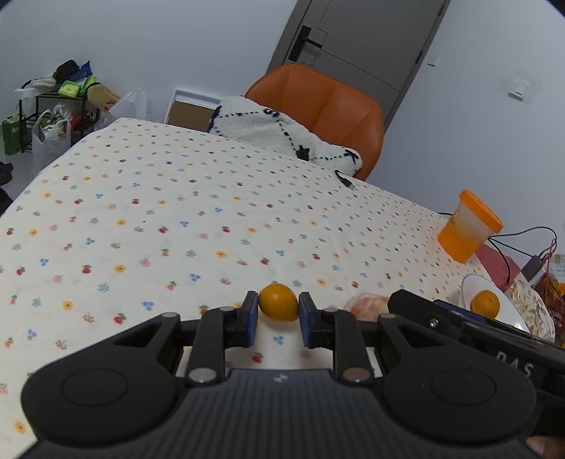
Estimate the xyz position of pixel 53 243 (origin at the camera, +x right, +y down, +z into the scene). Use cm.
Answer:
(-16.9, 0.5, 14.2)

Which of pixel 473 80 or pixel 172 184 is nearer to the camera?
pixel 172 184

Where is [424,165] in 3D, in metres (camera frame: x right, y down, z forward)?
(0.772, -0.378, 1.217)

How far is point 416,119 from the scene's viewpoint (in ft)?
4.28

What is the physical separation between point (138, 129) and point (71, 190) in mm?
174

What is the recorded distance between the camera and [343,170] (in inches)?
28.76

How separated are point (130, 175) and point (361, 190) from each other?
0.35 m

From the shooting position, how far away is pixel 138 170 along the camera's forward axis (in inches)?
9.72

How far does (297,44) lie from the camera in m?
1.20

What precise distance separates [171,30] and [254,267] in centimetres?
156.7

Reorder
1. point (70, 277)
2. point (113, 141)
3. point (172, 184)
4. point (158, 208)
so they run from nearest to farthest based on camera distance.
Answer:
point (70, 277) < point (158, 208) < point (172, 184) < point (113, 141)

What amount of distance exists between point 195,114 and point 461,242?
1.41 meters

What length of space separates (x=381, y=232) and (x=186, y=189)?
25.4 cm

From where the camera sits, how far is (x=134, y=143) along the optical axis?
0.28 metres

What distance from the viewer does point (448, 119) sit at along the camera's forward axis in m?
1.07

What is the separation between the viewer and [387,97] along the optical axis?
143.9 centimetres

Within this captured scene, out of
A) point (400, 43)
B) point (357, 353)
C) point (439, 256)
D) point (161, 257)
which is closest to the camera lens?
point (357, 353)

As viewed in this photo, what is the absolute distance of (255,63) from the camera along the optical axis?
1266 mm

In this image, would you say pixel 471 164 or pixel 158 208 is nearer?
pixel 158 208

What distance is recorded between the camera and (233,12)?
41.02 inches

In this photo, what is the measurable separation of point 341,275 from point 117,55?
67.75 inches

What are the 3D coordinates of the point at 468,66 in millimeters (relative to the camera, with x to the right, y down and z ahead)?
(995, -894, 896)

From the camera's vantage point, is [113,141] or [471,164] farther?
[471,164]
